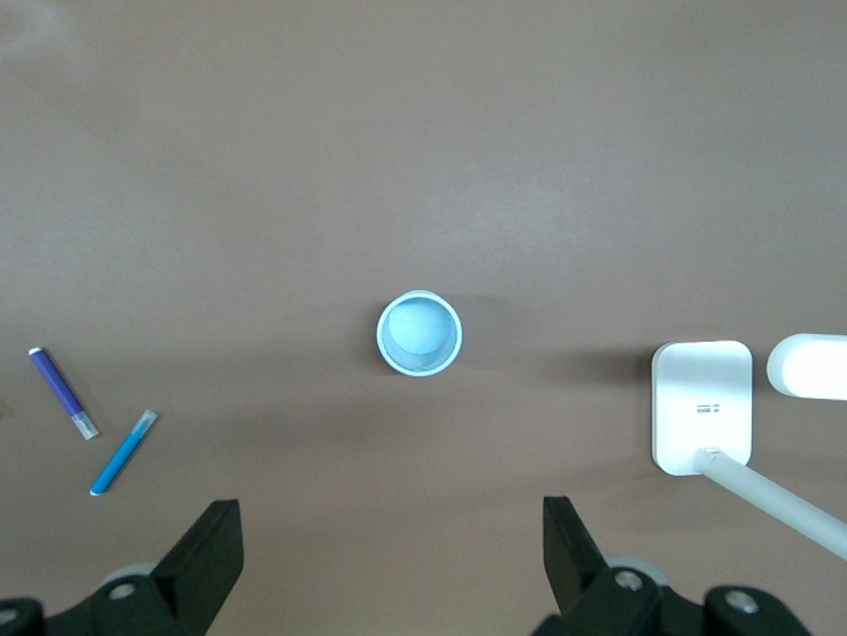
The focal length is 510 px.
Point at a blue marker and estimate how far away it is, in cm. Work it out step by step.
Position in the image: (40, 354)
Endpoints: (34, 349), (92, 436)
Apparent span = √((92 − 34)² + (436 − 349)²) = 105 px
Real span ≈ 13.1 cm
Distance from the camera = focal length × real span ÷ apparent span = 510 × 13.1 ÷ 105 = 63.6 cm
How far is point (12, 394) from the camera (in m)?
0.657
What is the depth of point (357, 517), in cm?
66.7
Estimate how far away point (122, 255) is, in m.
0.636
